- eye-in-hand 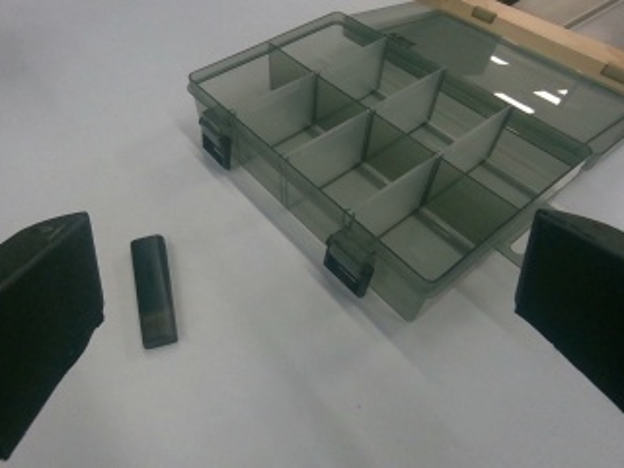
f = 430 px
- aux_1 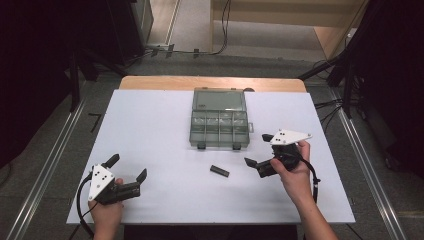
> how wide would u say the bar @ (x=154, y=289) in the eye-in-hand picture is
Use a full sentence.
Edge to edge, the bar @ (x=154, y=289) in the eye-in-hand picture spans 1.6 centimetres.
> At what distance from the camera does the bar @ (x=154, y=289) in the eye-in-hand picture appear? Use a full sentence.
The distance between the camera and the bar @ (x=154, y=289) in the eye-in-hand picture comes out to 21.1 centimetres.
